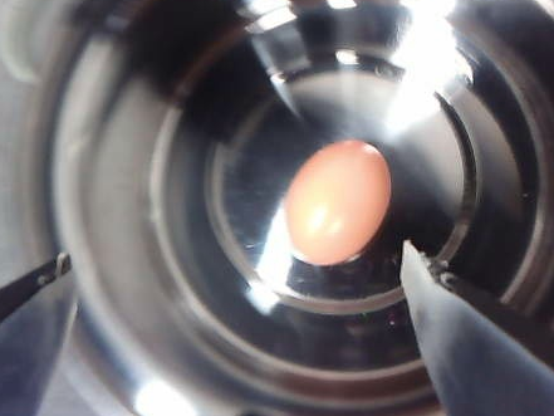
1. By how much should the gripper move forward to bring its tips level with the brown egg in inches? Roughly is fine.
4 inches
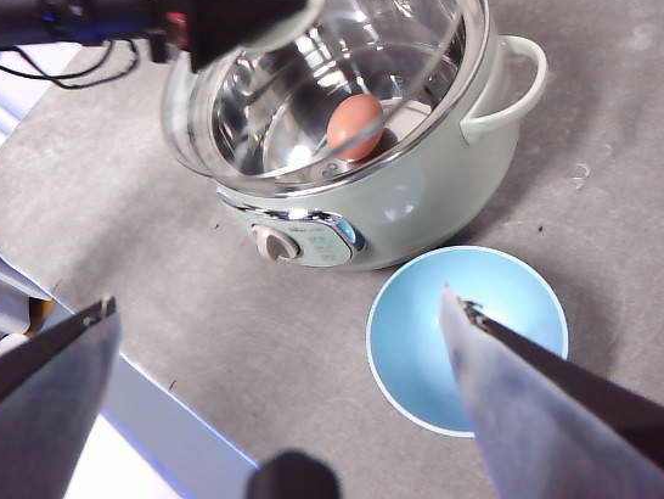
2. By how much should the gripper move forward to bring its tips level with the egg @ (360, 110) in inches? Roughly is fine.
12 inches
